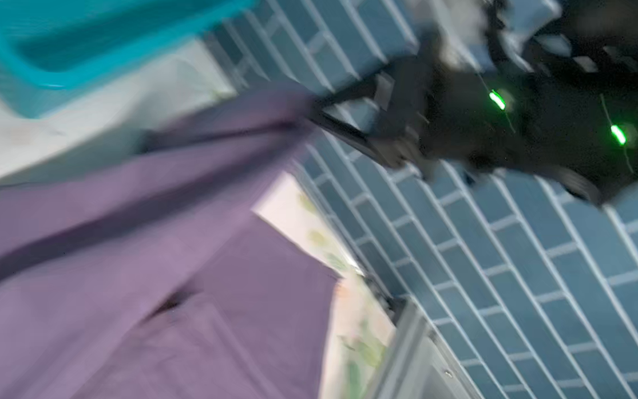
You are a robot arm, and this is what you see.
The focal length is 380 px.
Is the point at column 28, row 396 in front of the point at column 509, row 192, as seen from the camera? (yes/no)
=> yes
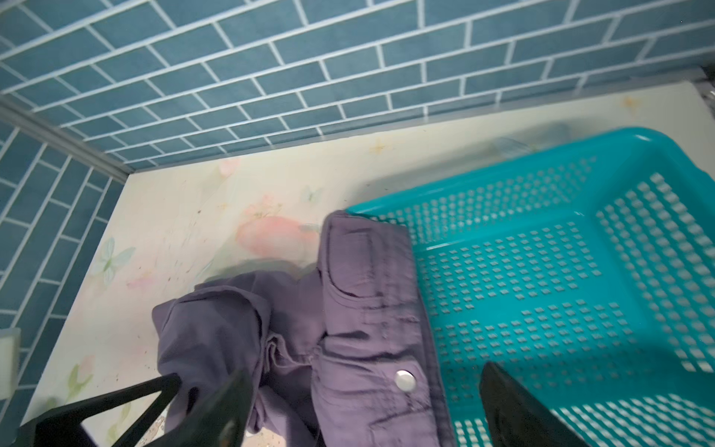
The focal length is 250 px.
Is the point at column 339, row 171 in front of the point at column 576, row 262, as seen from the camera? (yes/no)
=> no
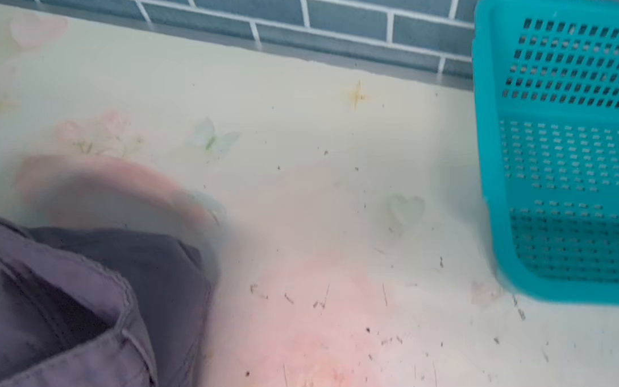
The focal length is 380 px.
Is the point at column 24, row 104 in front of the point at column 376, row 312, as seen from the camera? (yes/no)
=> no
